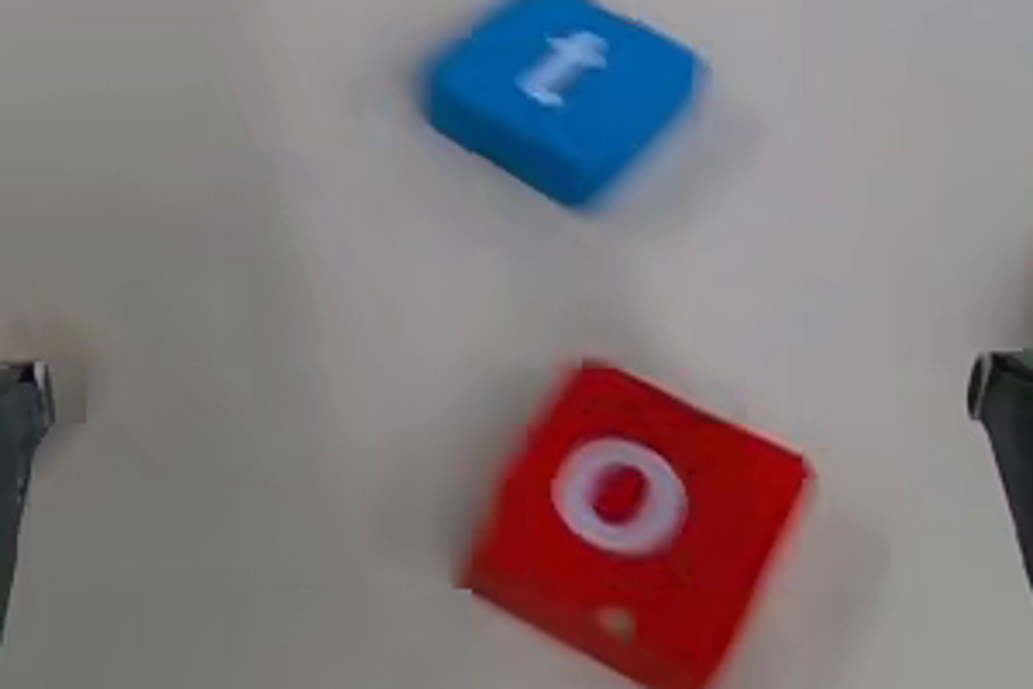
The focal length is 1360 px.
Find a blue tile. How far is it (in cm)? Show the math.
Location: (559, 87)
Endpoints: (470, 35), (651, 141)
Size in pixels = √((651 − 470)² + (141 − 35)²) = 210 px
Actual size ≈ 3.2 cm
Distance = focal length × actual size / size in pixels = 1360 × 3.2 / 210 = 20.7 cm
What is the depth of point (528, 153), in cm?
19.4
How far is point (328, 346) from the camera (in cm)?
17.8
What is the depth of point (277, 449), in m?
0.168
